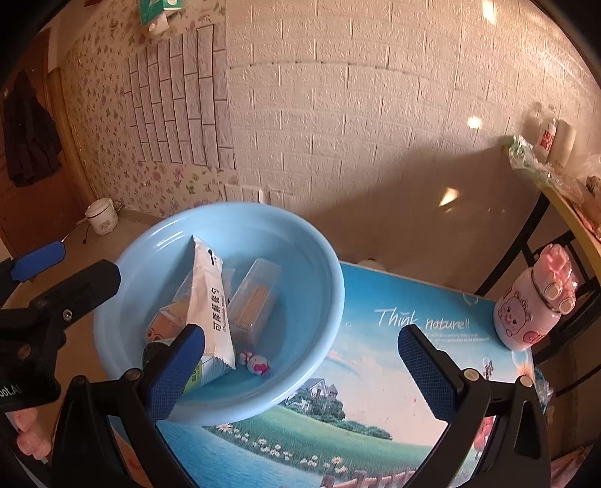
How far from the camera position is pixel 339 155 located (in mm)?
667

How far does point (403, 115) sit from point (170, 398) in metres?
0.714

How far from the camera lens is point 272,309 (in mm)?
274

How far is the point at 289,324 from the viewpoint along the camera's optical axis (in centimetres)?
26.7

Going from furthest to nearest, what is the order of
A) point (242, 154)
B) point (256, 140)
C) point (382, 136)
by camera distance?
point (242, 154) > point (256, 140) > point (382, 136)

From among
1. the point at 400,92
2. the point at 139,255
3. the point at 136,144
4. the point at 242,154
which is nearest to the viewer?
the point at 139,255

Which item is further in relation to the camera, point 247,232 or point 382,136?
point 382,136

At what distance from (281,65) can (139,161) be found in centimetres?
92.5

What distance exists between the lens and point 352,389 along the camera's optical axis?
0.700ft

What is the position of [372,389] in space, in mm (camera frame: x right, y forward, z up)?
(78, 213, -143)

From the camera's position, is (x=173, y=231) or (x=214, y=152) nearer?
(x=173, y=231)

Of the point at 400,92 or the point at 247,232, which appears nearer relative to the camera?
the point at 247,232

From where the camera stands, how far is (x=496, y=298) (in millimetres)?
799

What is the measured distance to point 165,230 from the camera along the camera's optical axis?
0.840 ft

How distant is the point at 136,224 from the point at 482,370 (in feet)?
5.916

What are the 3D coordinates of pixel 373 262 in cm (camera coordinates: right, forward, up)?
(28.7, 88.2, -1.9)

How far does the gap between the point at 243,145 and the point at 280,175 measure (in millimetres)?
173

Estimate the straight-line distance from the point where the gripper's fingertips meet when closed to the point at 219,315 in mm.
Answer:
94

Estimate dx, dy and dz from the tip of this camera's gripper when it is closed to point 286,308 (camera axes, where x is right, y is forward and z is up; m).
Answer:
(-0.020, 0.149, -0.026)

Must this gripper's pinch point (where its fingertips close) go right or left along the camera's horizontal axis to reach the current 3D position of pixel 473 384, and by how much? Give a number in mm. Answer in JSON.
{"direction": "right", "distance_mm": 60}

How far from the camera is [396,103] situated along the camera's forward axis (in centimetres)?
48.8

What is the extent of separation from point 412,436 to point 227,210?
350mm

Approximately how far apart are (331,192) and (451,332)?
2.024 ft

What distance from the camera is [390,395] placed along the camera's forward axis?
20.6cm

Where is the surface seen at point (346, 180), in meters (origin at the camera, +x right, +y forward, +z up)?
(0.147, 0.718, 0.255)

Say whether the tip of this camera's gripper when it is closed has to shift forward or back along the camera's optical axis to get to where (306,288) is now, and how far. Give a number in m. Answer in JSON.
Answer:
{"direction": "forward", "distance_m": 0.115}

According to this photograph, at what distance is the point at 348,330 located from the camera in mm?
267
